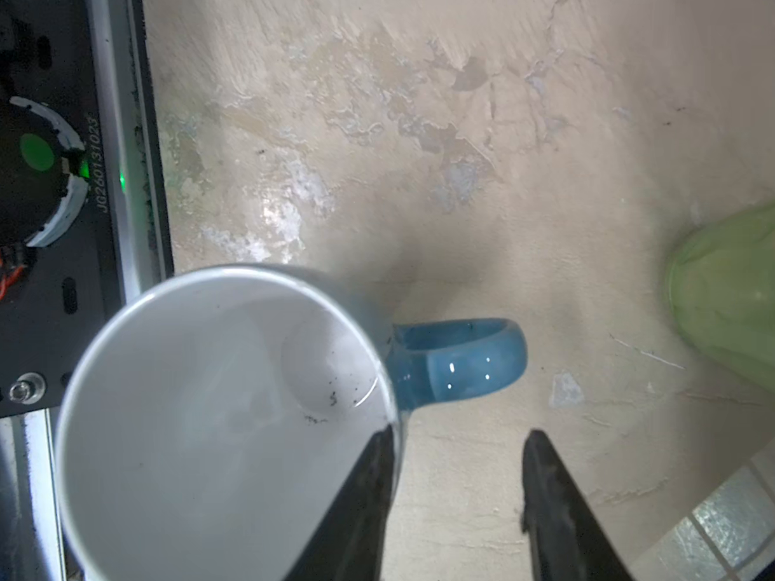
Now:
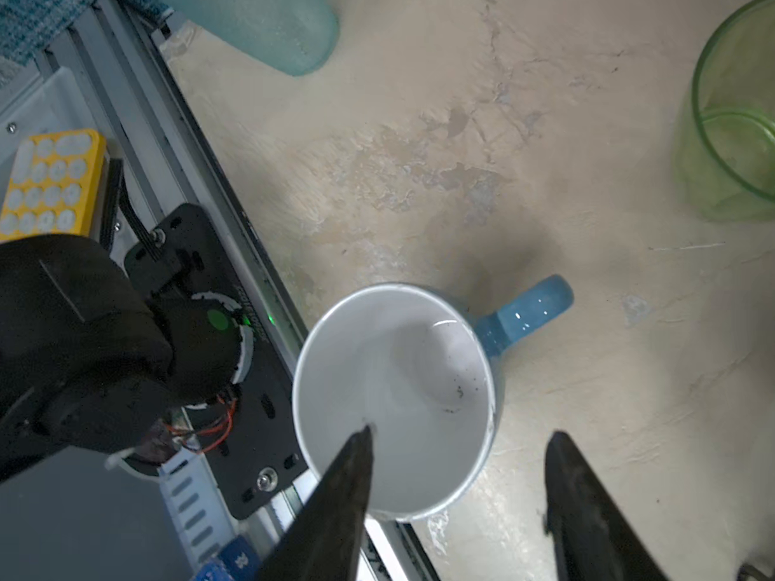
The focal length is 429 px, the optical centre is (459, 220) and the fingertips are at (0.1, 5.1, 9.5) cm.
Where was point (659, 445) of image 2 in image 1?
[524, 542]
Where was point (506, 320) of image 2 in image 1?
[435, 371]
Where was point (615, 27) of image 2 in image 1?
[689, 76]
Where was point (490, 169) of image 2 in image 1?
[484, 154]
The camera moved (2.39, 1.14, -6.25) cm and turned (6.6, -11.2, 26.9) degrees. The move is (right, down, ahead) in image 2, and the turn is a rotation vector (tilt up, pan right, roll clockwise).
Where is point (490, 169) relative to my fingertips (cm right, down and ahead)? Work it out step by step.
Same point in image 1: (484, 154)
Lens distortion: small
Corrected for the turn = (484, 154) rotated by (-6.6, 11.2, -26.9) degrees = (544, 178)
Parallax in x = 544 - 490 = 54 px
Pixels from centre = 544 - 459 = 85 px
Depth = (focal length * move right - pixels from centre * move ahead) / parallax = (429 * 2.39 - 85 * (-6.25)) / 54 = (1025.31 - (-531.25)) / 54 = 1556.56 / 54 = 28.8 cm
Right of the camera ~ 2.1 cm
Down from the camera ~ -3.2 cm
From the fingertips = (right, down, depth) - fingertips = (2.1, -3.2, 28.8) - (0.1, 5.1, 9.5) = (2.0, -8.3, 19.3) cm
Between the fingers? no
